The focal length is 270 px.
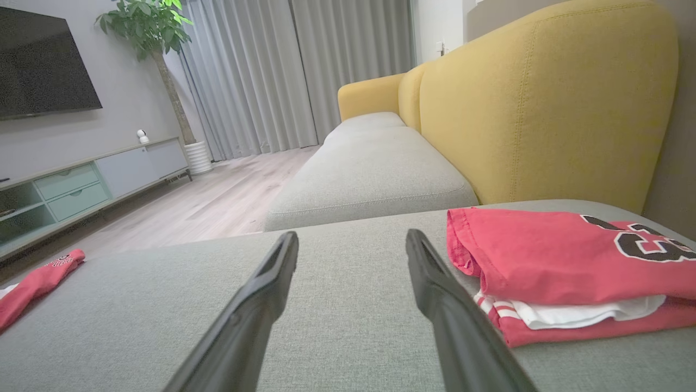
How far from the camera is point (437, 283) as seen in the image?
0.080m

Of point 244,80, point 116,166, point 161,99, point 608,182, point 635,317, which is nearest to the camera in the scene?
point 635,317

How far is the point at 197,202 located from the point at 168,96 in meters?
1.927

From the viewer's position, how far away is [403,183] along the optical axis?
0.676 metres

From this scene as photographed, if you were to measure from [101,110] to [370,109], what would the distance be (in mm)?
2514

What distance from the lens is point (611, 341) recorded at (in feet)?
0.635

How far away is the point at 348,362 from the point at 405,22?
3905 millimetres

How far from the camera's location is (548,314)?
0.208 meters

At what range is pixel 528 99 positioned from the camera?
1.571ft

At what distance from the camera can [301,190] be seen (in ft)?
2.475

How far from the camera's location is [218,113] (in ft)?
12.270

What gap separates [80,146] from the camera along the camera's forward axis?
2.162 metres

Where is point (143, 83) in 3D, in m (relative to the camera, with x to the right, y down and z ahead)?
(-2.236, -1.475, 2.840)

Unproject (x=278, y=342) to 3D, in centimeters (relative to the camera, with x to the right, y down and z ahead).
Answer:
(-6.4, 11.4, 24.4)

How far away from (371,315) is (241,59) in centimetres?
408.9

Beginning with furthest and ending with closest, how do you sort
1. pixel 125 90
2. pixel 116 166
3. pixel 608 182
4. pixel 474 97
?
pixel 125 90 > pixel 116 166 > pixel 474 97 > pixel 608 182

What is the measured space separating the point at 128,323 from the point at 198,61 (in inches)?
165.73

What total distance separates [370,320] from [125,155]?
2776 millimetres

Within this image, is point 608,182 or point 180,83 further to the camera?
point 180,83

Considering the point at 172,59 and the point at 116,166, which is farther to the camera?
the point at 172,59

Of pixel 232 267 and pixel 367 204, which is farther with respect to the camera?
pixel 367 204

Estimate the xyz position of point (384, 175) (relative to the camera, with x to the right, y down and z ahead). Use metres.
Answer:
(0.097, -0.117, 0.726)

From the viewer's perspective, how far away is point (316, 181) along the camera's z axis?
78.0 cm
